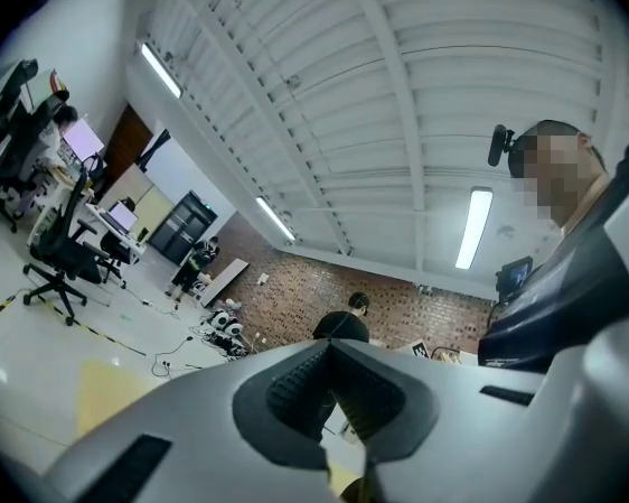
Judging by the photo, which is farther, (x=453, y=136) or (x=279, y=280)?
(x=279, y=280)

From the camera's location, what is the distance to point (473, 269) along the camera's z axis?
193.7 cm

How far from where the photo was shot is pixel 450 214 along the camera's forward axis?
162.0 centimetres

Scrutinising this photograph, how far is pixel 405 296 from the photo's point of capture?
2.36 m

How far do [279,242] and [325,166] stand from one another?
9.309 ft

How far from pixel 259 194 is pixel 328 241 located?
1793 mm

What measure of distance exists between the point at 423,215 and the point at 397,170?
1.931ft

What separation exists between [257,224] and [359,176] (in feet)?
9.41

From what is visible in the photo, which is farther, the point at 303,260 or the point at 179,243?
the point at 179,243

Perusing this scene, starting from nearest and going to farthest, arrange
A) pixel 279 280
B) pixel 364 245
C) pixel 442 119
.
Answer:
pixel 442 119 < pixel 364 245 < pixel 279 280

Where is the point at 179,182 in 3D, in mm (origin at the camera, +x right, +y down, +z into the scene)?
(-5597, -2869, 5767)

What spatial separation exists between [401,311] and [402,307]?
74mm

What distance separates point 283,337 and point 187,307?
2.12 meters

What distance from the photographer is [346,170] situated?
1986mm

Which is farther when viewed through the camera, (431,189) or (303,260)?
(303,260)

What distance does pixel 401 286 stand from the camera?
2494mm

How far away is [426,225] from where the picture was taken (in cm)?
195.5

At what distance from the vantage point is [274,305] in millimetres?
3474

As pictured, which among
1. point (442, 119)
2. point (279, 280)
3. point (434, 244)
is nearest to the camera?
point (442, 119)

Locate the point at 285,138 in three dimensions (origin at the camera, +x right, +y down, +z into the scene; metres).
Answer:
(-0.368, -1.407, 1.883)

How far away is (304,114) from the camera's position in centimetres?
160.2

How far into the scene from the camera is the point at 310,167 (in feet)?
7.33

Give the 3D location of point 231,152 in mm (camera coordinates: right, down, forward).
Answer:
(-1573, -1839, 2769)
